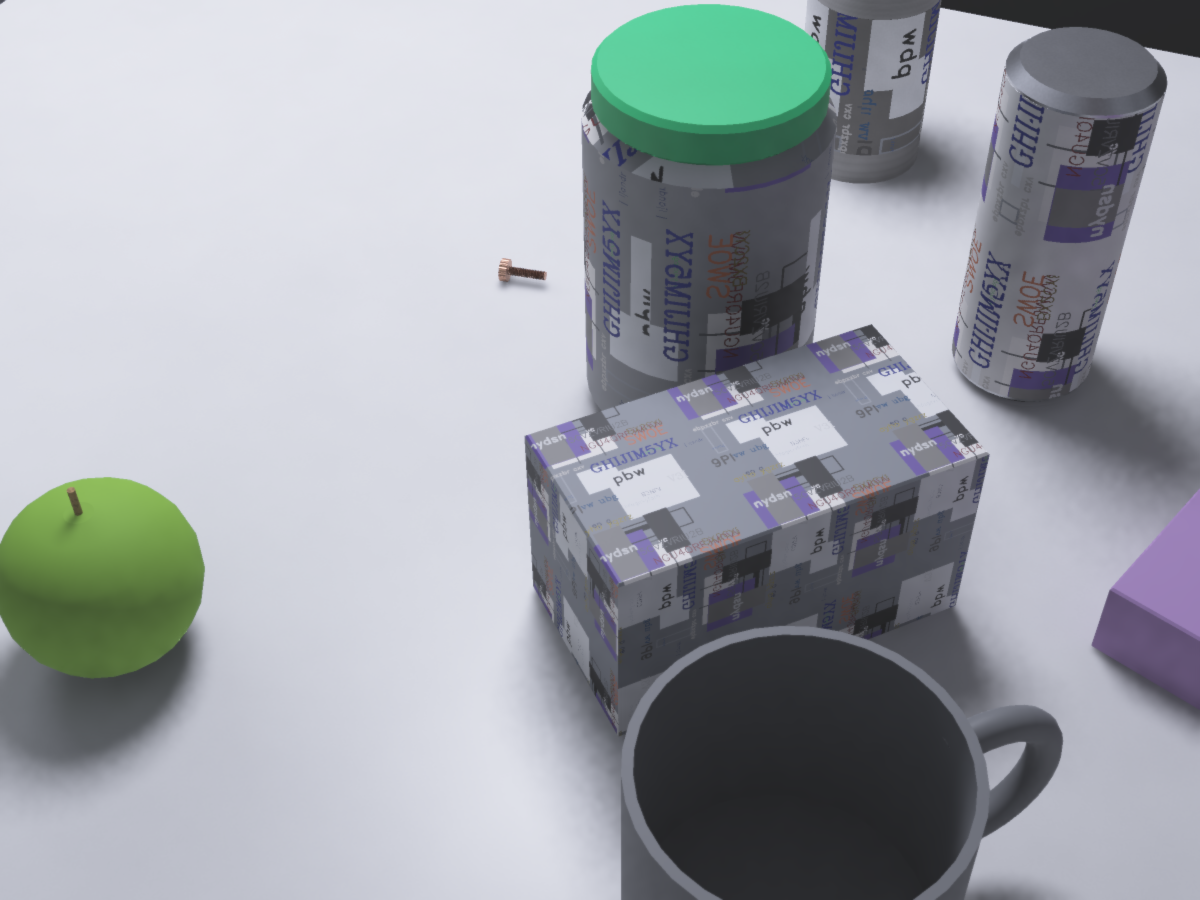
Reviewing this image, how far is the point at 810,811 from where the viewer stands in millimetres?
480

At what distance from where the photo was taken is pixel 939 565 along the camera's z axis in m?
0.519

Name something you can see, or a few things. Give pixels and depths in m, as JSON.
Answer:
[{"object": "jar", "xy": [702, 196], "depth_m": 0.509}, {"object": "mug", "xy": [815, 774], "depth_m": 0.474}]

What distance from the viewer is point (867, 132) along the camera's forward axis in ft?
2.286

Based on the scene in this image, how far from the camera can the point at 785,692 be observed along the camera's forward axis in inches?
17.66

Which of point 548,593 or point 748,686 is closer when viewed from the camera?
point 748,686

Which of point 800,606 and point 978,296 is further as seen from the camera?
point 978,296

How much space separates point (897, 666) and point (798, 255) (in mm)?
170

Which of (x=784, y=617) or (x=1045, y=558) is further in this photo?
(x=1045, y=558)

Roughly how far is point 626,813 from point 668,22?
0.276 m

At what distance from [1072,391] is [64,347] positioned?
396 millimetres

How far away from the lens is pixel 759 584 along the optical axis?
19.00 inches

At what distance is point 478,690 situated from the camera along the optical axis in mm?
518

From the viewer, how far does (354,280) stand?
670mm

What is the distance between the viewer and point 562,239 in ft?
2.259

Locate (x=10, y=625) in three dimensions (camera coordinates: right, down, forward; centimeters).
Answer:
(-18.2, 5.4, 49.5)

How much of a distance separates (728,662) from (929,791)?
0.066m

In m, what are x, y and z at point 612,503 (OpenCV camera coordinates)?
(0.004, 0.016, 0.476)
